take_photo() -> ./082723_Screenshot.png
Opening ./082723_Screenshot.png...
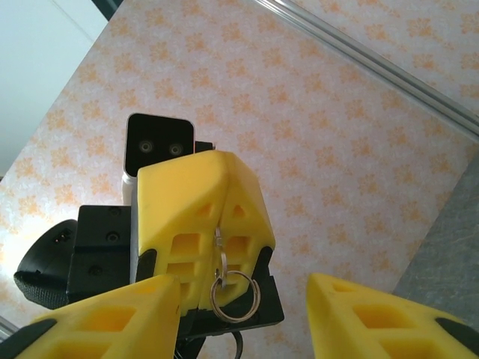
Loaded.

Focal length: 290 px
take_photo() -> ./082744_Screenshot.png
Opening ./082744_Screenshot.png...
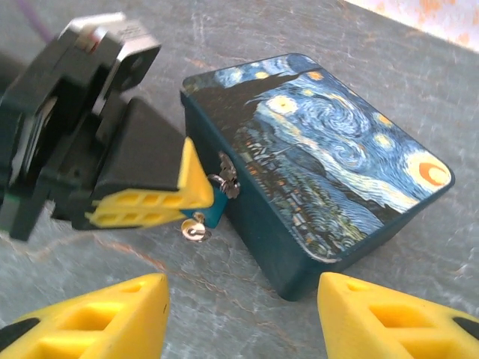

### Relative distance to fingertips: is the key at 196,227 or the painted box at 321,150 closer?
the key

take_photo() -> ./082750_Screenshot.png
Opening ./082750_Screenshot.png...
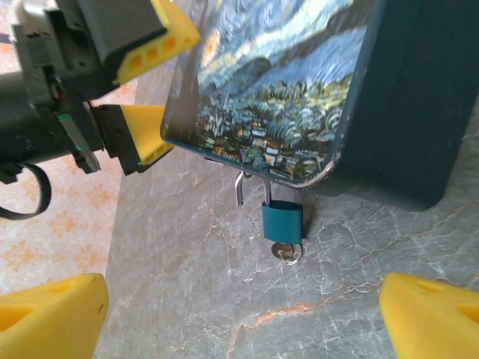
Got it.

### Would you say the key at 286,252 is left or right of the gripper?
right

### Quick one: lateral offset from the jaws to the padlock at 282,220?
right 0.02 metres

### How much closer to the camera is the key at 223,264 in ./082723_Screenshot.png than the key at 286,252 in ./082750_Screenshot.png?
0.09 metres

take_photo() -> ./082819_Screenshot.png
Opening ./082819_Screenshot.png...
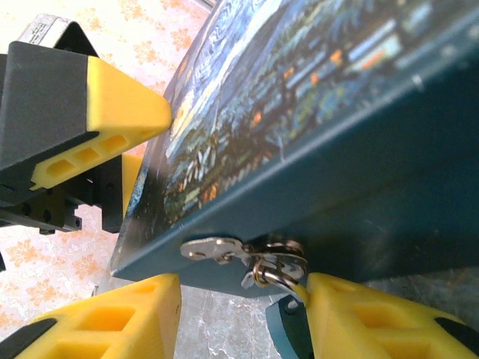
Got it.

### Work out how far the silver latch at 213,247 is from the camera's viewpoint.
approximately 0.07 metres

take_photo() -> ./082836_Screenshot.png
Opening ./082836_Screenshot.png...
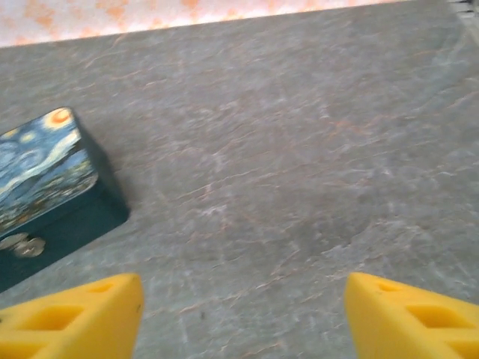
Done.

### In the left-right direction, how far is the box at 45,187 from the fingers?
left 0.18 metres

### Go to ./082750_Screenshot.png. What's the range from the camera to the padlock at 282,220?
approximately 0.17 metres

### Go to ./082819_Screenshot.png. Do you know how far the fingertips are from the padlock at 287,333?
approximately 0.03 metres

